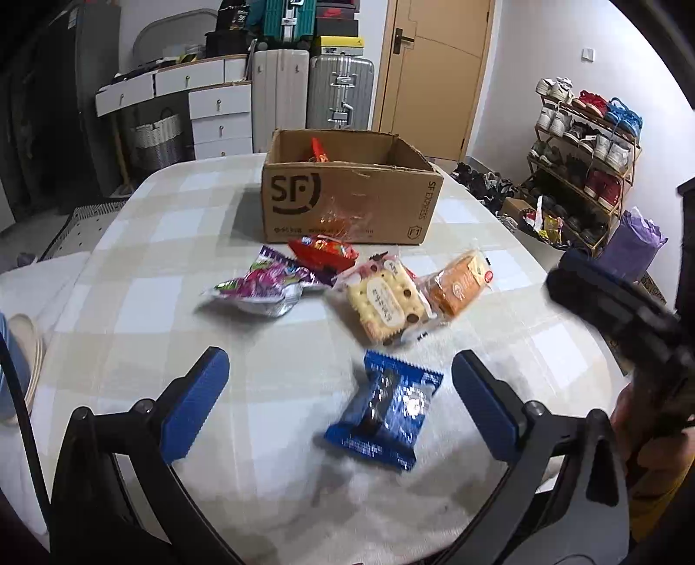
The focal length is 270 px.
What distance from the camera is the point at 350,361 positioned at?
22.1 cm

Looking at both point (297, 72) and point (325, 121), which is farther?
point (325, 121)

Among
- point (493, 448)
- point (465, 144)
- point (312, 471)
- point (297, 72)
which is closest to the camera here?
point (493, 448)

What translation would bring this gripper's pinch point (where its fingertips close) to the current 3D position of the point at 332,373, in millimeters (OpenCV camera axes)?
(-7, 48, 80)

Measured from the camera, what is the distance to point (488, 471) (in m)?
0.146

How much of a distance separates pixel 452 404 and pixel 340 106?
1.488m

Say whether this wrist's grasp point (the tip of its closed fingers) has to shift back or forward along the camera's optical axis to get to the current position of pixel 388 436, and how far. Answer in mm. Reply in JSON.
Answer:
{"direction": "forward", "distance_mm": 26}

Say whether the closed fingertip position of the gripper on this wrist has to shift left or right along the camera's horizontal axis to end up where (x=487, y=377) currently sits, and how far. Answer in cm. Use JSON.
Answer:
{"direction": "right", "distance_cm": 5.4}

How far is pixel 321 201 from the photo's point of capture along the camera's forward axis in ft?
0.937

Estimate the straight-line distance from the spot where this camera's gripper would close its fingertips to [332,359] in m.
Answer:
0.098

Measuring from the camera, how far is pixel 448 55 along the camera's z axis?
59.19 inches

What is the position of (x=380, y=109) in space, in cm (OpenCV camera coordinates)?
(31.0, -127.3, 179.1)

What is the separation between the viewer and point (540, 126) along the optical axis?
3.587 ft

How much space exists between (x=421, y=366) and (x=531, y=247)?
891 millimetres

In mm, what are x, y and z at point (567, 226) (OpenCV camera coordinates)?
(1316, -274, 1121)

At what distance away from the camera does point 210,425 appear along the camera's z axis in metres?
0.164

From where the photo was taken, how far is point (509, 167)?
1773 mm

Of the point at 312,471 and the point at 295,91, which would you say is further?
the point at 295,91

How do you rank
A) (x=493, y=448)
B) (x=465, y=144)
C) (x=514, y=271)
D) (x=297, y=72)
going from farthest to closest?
(x=465, y=144) > (x=297, y=72) > (x=514, y=271) > (x=493, y=448)

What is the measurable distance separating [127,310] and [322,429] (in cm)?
24.1

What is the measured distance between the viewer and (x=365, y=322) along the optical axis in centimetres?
23.4

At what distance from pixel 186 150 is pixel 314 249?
1593 millimetres

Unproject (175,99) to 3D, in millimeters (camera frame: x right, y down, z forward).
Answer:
(-1020, -1077, 1162)

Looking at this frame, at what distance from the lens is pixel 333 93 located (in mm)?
1208

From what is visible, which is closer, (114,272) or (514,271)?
(114,272)

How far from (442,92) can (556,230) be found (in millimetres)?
1666

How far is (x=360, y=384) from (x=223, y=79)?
150.9 centimetres
